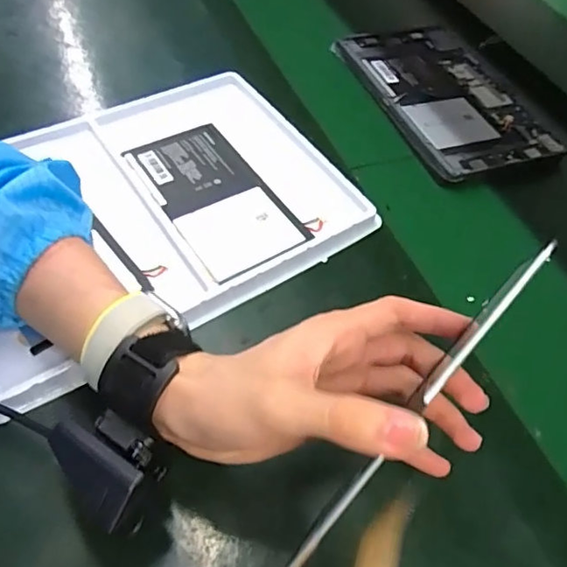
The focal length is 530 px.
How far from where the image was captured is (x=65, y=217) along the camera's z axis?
340 mm

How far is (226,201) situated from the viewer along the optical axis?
0.446 m

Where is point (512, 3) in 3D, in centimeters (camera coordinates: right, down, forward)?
(40.1, -49.0, 89.4)

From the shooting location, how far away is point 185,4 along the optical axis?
66.1 centimetres

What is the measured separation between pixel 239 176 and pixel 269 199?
0.127ft

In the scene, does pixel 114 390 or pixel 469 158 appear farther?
pixel 469 158

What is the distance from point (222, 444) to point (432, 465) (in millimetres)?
120

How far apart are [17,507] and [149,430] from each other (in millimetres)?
110

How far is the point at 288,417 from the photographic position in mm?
215

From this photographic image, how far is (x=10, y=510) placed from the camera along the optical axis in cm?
31.0

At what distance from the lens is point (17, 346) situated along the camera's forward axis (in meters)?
0.363

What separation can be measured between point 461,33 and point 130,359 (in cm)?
66.5

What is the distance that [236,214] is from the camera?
442mm

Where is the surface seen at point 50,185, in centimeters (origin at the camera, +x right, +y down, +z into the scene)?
(-14.6, -6.2, 33.4)

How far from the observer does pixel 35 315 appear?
0.322 m

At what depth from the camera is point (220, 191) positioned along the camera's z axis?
0.456 metres

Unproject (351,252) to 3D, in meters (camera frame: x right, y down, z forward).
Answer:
(0.056, -0.026, 0.440)

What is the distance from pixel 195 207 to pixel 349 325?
8.85 inches

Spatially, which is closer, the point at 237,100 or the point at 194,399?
the point at 194,399

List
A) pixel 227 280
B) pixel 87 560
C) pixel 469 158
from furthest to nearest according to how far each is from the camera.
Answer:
pixel 469 158 → pixel 227 280 → pixel 87 560

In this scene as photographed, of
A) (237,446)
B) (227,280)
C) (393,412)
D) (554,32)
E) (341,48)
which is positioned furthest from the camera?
(554,32)

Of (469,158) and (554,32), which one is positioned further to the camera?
(554,32)

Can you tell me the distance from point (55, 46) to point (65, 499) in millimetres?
779
